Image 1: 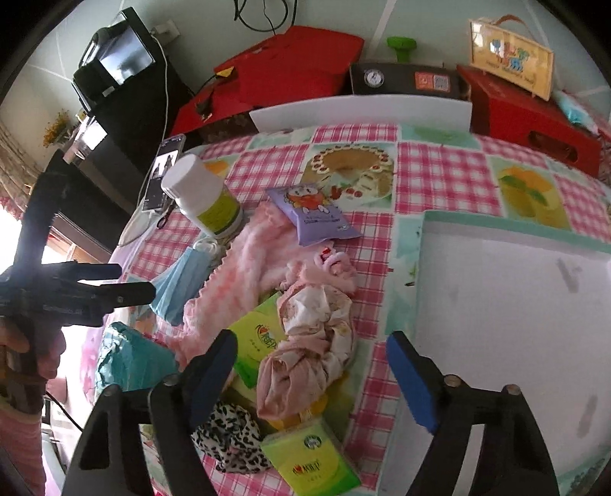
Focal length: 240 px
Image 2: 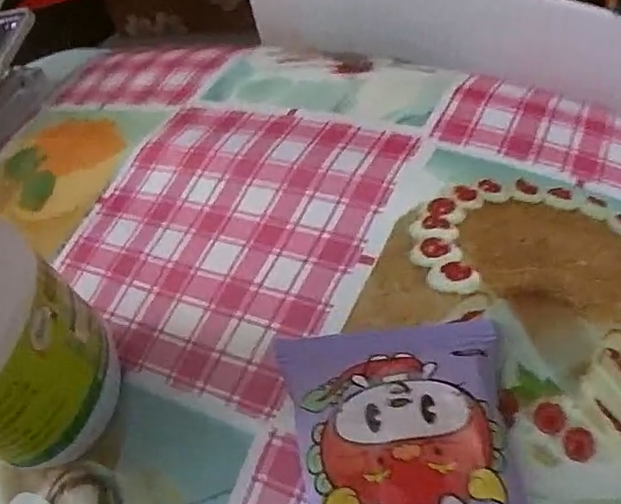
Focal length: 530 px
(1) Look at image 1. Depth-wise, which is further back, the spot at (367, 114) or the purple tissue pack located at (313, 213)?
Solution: spot at (367, 114)
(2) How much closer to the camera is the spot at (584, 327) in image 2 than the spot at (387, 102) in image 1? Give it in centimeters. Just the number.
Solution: 15
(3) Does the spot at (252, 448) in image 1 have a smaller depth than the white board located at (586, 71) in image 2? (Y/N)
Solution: Y
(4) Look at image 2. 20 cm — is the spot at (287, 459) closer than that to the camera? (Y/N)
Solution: Y
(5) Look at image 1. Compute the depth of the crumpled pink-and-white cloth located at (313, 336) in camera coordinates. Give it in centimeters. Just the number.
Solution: 14
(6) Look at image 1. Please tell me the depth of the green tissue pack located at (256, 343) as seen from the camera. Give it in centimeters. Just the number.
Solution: 16
